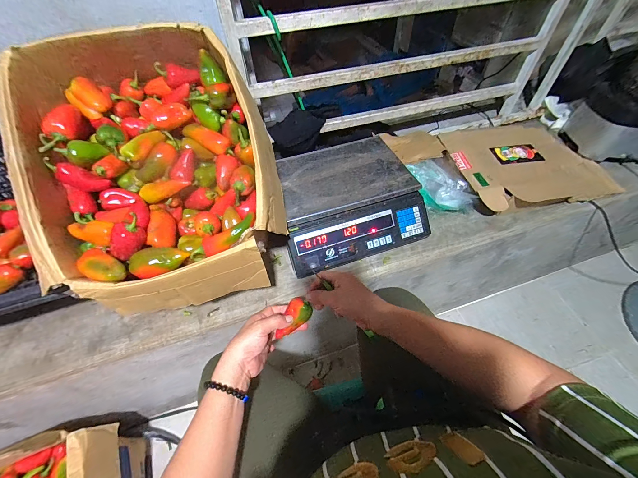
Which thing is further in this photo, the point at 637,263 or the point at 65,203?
the point at 637,263

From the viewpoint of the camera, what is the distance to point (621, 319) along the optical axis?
1026 mm

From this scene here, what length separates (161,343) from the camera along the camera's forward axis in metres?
0.546

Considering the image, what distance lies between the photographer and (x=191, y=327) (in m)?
0.559

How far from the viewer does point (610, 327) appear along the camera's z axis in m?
1.004

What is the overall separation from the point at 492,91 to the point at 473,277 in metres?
0.600

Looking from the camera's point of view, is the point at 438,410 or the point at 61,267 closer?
the point at 61,267

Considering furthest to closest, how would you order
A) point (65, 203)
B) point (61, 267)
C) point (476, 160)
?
point (476, 160)
point (65, 203)
point (61, 267)

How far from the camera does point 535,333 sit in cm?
102.2

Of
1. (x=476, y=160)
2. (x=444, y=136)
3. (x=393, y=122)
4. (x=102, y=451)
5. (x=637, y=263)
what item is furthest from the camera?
(x=637, y=263)

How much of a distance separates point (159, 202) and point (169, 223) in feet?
0.183

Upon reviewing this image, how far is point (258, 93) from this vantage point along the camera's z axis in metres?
0.649

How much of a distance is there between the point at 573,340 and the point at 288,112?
1.253 m

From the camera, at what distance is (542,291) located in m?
1.069

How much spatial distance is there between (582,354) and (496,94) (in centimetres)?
95.1

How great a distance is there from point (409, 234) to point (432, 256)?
7.8 centimetres

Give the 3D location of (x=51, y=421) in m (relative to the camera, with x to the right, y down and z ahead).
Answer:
(-0.627, 0.429, 0.641)

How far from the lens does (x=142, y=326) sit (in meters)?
0.563

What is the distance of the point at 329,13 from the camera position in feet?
1.873

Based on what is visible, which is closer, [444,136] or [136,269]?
[136,269]

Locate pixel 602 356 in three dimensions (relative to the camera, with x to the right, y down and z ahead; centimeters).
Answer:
(97.9, 40.5, 94.6)

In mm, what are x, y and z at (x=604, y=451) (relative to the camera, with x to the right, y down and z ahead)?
(216, 160, 206)

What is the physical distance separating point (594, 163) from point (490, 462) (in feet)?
3.384
